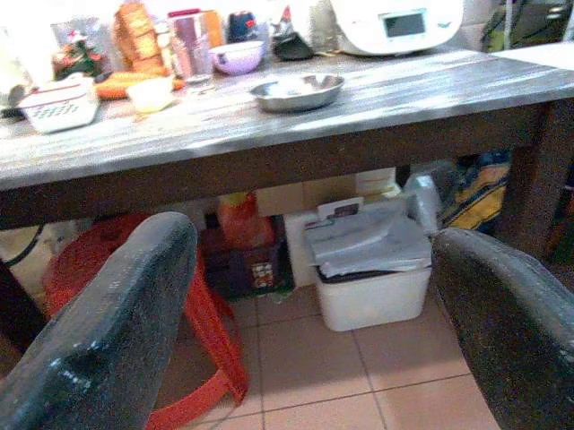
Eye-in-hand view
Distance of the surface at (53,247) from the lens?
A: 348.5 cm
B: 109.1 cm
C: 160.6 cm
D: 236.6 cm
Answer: B
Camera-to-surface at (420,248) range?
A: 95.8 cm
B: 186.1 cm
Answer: A
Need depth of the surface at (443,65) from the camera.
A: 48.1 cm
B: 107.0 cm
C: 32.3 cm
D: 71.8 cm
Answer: D
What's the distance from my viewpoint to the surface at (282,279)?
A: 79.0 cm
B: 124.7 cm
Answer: B
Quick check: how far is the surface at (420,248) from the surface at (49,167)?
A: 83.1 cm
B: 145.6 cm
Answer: A
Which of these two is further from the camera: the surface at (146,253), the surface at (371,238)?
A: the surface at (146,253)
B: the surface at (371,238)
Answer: B
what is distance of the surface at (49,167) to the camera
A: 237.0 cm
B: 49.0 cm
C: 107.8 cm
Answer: B
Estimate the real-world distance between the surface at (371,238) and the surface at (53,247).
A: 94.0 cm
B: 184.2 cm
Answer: A
